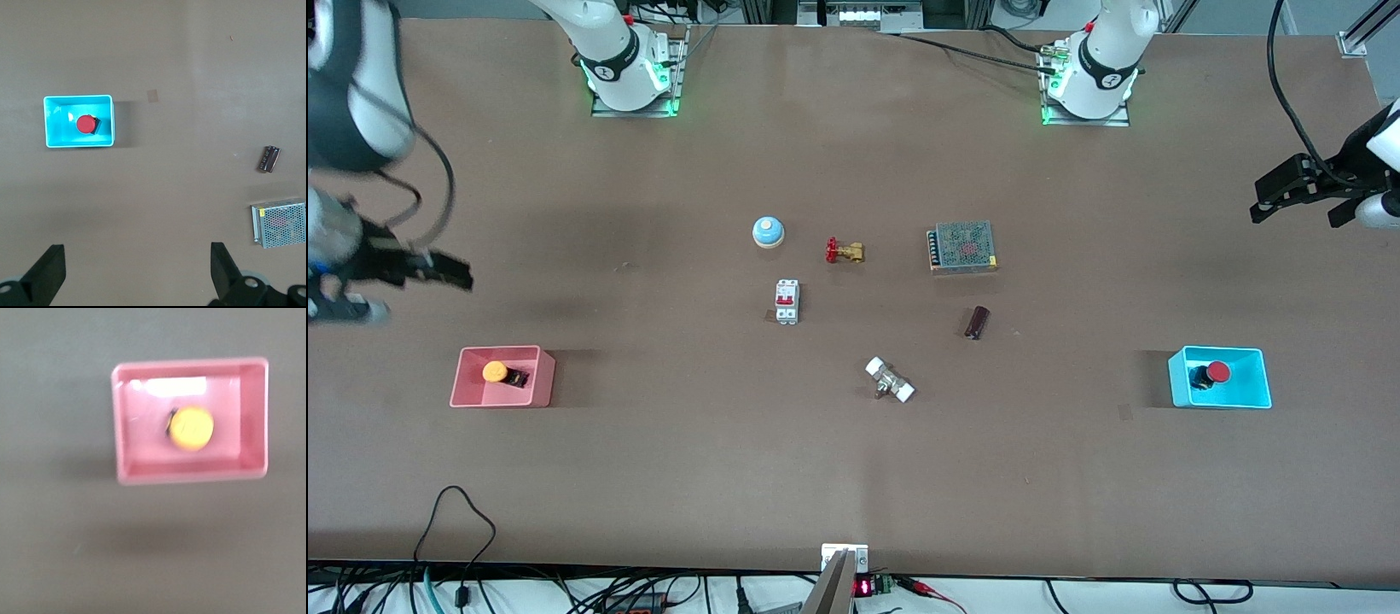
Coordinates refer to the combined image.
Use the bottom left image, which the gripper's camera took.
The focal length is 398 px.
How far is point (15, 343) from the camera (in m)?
0.415
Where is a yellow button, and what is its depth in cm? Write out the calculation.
Location: (190, 430)
Opposite edges: (167, 428), (213, 428)
Size in pixels = 213 − 167 = 46 px
Real size ≈ 4.2 cm
Distance = focal length × real size ÷ size in pixels = 398 × 4.2 ÷ 46 = 36.3 cm
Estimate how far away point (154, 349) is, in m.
0.423
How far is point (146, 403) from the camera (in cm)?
43.2
